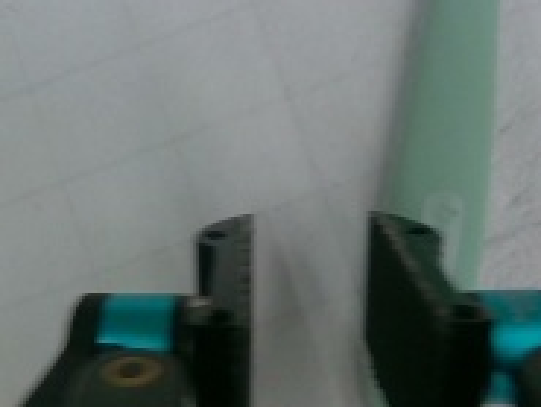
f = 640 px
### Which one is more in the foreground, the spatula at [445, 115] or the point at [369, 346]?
the point at [369, 346]

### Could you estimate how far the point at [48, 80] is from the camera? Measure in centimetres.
roughly 12.7 centimetres

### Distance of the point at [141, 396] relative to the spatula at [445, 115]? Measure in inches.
roughly 3.4 inches

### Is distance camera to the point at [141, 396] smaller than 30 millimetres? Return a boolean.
false

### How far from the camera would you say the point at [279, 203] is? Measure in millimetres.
roughly 125 millimetres

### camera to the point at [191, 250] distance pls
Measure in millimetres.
roughly 124 millimetres

